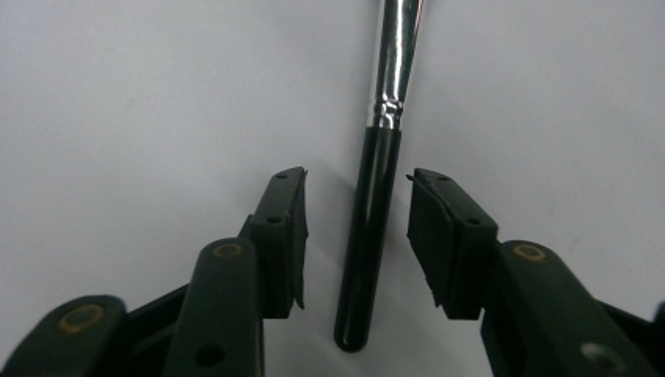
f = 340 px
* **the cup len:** can't see any cup
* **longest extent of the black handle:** 72 mm
